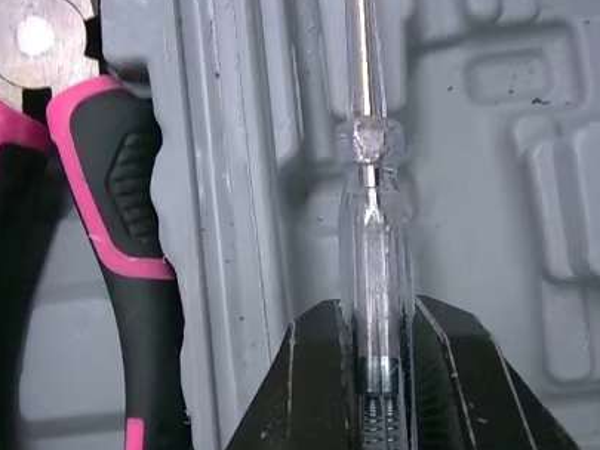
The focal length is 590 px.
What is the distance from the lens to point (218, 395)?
11.6 cm

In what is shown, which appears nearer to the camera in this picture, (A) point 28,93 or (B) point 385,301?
(B) point 385,301

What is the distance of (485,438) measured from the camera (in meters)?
0.060

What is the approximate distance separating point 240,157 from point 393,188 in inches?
1.30

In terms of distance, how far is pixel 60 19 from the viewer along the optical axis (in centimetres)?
13.3

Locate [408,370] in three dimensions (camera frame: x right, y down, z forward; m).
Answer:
(0.018, 0.024, 0.095)

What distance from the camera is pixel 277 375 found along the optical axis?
0.235ft

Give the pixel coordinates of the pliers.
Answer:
(43,218)

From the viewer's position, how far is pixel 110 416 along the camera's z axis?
0.131 meters

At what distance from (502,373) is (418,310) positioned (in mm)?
27

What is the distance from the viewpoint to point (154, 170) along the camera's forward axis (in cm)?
12.4

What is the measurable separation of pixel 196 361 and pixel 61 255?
0.145 feet

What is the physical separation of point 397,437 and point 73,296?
0.082 metres

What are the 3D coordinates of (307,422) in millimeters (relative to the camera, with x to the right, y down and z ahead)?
(1, 22, 63)

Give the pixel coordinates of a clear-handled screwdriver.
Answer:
[362, 172]

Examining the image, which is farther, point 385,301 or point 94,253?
point 94,253

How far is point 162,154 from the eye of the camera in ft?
0.407

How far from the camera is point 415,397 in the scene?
9.1 cm
